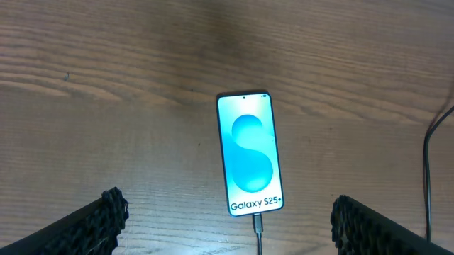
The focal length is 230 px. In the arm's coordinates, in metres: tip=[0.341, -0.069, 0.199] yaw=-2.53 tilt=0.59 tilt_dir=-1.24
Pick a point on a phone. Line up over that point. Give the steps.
Phone: pixel (254, 192)
Spot straight below the gripper: (197, 171)
Offset right in the picture: about 0.074 m
Offset up in the picture: about -0.027 m
Picture right, in the arm's axes = (cos(yaw), sin(yaw)) = (cos(-2.53), sin(-2.53)) = (-0.819, -0.574)
Picture up, in the arm's axes = (-sin(yaw), cos(yaw)) = (0.574, -0.819)
Move = offset right * picture right + offset up * picture up = 0.074 * (-0.819, -0.574) + (-0.027) * (0.574, -0.819) = (-0.076, -0.020) m
New position = tip + move = (0.341, -0.069) + (-0.076, -0.020) = (0.265, -0.089) m
Distance to move = sqrt((-0.076)^2 + (-0.020)^2) = 0.079 m
Lined up to begin with (within 0.02 m)? 0.079 >= 0.02, so no
